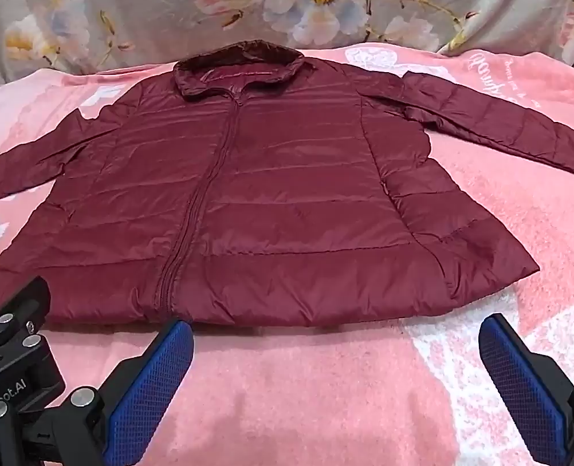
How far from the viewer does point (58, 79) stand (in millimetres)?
680

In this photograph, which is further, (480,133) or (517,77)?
(517,77)

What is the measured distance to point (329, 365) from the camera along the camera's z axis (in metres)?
0.218

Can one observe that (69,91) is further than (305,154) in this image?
Yes

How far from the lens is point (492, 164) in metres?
0.372

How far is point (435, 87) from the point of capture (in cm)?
49.1

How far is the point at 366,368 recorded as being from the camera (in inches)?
8.38

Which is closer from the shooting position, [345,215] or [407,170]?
[345,215]

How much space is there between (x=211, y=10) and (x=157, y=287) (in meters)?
0.617

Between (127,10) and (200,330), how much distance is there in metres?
0.696

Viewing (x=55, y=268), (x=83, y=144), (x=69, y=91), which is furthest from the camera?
(x=69, y=91)

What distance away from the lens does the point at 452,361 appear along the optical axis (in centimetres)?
20.5

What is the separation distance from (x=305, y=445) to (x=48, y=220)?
1.198 ft

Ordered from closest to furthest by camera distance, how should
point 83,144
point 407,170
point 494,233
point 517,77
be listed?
point 494,233, point 407,170, point 83,144, point 517,77

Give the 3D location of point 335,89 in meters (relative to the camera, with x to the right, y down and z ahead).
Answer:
(0.072, -0.223, 0.517)

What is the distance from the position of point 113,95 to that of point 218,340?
2.082 feet

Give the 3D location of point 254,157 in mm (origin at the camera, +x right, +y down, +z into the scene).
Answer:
(-37, -85, 393)

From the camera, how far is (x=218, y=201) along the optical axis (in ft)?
1.028

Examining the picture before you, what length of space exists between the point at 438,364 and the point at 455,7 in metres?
0.730

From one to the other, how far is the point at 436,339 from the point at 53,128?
73.9 cm

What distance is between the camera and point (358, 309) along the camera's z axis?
0.723 ft

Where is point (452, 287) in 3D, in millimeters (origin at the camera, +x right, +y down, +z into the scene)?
(111, 38, 220)

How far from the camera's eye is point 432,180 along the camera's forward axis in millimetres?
320
